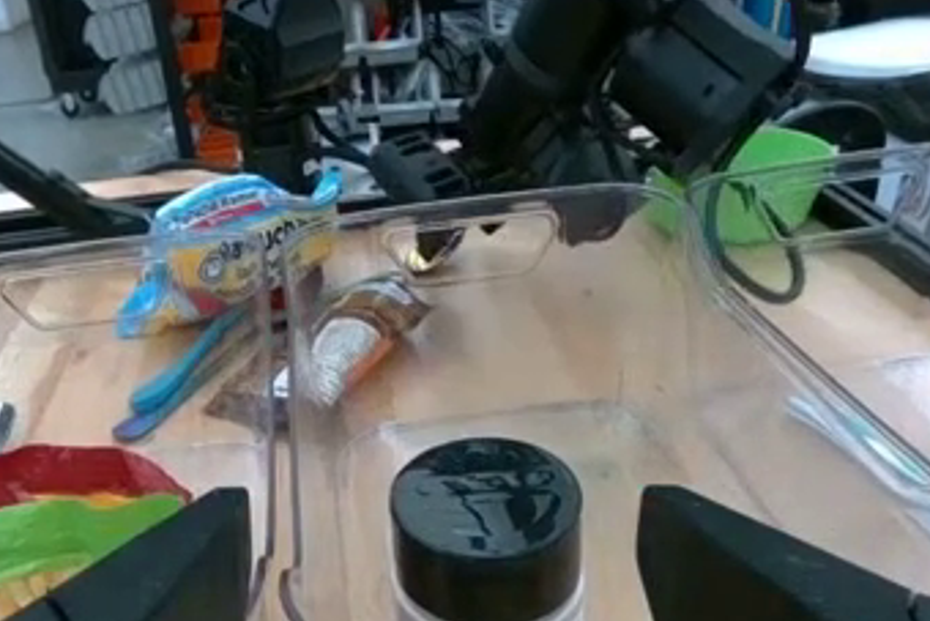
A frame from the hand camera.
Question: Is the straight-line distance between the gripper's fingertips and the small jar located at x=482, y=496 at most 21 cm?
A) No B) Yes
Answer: B) Yes

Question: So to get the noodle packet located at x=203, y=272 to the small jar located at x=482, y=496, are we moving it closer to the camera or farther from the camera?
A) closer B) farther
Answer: A) closer

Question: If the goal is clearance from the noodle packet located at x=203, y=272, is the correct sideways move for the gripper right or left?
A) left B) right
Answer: B) right

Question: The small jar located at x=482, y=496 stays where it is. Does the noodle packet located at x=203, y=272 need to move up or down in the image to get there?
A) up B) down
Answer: B) down

